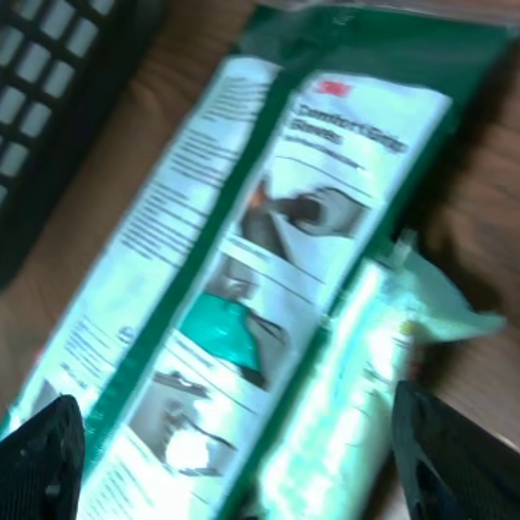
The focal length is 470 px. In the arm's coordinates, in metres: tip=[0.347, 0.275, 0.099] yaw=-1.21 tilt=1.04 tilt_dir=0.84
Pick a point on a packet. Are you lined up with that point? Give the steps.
Packet: pixel (187, 344)
Where the gripper would land if lowered straight down: (382, 449)
Error right in the picture ≈ -0.071 m
Error up in the picture ≈ 0.042 m
Picture right, in the arm's axes = (cos(yaw), sin(yaw)) = (cos(-1.21), sin(-1.21)) = (0.353, -0.936)
Picture up, in the arm's axes = (-sin(yaw), cos(yaw)) = (0.936, 0.353)
Move = error right * picture right + error up * picture up = -0.071 * (0.353, -0.936) + 0.042 * (0.936, 0.353) = (0.014, 0.081) m
New position = tip + move = (0.347, 0.275) + (0.014, 0.081) = (0.361, 0.356) m
Length of the move = sqrt(0.014^2 + 0.081^2) = 0.082 m
Lined up (within 0.02 m)? 0.082 >= 0.02, so no
